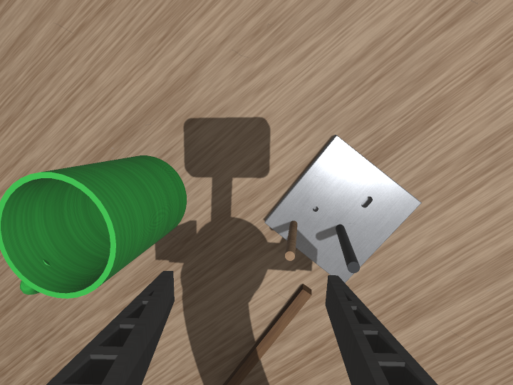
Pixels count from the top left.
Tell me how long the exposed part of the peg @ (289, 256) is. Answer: 6.2 cm
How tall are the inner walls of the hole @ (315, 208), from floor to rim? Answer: 0.7 cm
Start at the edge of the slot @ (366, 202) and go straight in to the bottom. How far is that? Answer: 0.9 cm
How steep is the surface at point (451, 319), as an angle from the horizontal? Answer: 0 degrees
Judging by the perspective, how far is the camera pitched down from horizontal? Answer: 76 degrees
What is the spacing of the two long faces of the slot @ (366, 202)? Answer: 0.5 cm
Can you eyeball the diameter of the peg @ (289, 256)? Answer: 0.5 cm
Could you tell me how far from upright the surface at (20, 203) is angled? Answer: 0 degrees
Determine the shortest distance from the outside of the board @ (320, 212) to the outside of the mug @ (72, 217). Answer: 6.4 cm
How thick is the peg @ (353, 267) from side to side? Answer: 0.6 cm
